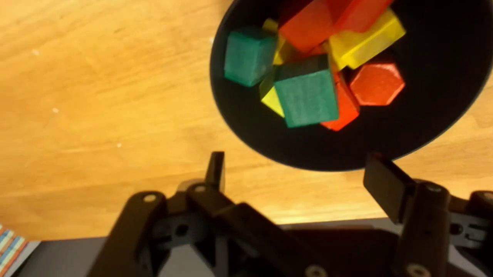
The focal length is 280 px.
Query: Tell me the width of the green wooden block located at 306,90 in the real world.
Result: 35 millimeters
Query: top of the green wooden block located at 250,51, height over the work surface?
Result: 68 millimeters
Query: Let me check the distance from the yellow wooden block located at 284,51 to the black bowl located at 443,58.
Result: 104 millimeters
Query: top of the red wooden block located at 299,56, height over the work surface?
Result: 38 millimeters
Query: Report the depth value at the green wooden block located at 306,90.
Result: 180 millimeters
